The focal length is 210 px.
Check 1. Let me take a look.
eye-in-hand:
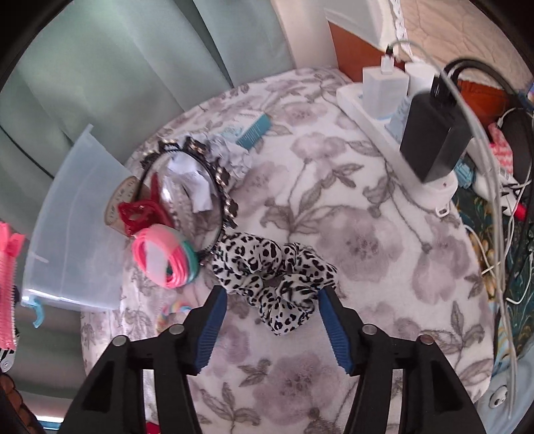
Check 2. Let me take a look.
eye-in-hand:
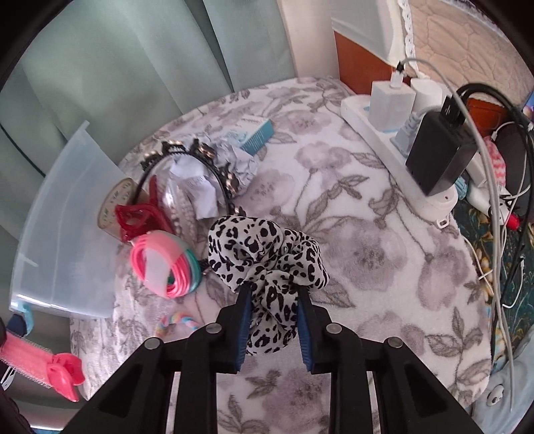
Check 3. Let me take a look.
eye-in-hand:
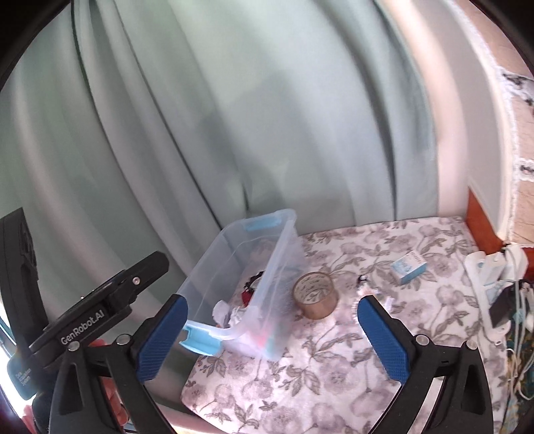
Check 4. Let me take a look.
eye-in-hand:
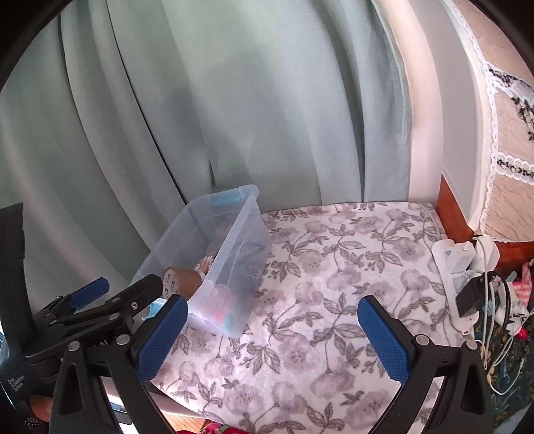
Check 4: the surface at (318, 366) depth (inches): 10.6
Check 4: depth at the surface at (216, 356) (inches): 13.1
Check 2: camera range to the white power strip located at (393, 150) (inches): 6.4
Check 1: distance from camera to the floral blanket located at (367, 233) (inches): 6.2
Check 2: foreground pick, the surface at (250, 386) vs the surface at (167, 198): surface at (250, 386)
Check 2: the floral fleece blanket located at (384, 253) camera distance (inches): 6.1
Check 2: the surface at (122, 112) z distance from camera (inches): 10.8
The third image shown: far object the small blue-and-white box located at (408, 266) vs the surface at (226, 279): surface at (226, 279)
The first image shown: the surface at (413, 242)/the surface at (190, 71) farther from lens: surface at (190, 71)
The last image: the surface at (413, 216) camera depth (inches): 16.3
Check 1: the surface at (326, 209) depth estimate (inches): 7.0
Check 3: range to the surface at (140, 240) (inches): 17.2
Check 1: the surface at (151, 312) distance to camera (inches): 8.1
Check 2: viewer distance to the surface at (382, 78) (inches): 6.6
